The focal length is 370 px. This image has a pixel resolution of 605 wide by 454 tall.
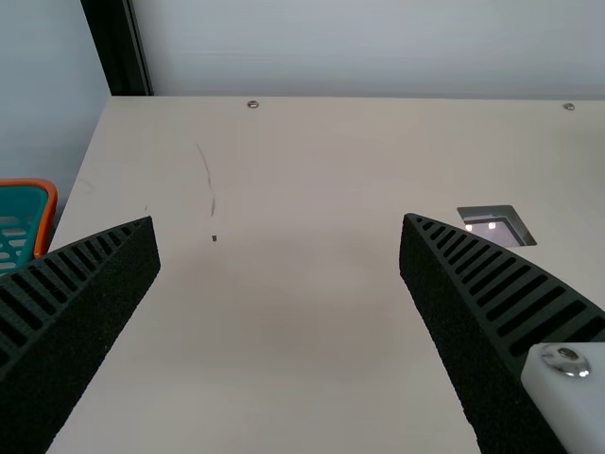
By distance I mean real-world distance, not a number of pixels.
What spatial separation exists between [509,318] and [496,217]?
12.46 inches

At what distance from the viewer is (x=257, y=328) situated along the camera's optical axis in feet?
0.860

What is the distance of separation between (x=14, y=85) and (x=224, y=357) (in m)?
0.455

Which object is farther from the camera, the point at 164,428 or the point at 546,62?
the point at 546,62

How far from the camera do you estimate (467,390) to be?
0.277 ft

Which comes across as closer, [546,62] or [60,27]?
[60,27]

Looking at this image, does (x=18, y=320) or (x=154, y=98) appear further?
(x=154, y=98)

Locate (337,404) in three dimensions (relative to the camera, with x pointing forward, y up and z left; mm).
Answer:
(234, -117, -22)

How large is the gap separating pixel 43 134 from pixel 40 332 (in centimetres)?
55.4

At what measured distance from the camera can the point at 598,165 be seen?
16.84 inches

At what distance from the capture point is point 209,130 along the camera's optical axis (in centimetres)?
40.8

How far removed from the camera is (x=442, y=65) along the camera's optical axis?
0.507 meters

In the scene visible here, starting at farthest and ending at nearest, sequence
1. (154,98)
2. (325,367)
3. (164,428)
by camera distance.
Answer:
(154,98)
(325,367)
(164,428)

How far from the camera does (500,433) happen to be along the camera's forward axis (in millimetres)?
71

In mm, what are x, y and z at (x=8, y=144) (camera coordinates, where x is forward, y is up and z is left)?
(514, 108, 414)

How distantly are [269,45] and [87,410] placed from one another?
422 mm

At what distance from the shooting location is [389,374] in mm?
249

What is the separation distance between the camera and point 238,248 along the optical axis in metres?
0.307

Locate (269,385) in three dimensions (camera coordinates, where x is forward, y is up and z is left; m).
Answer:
(0.237, -0.106, 0.021)

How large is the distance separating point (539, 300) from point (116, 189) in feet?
1.132

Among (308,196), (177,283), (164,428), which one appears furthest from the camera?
(308,196)

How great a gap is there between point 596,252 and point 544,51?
32.1cm

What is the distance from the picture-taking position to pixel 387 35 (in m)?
0.469
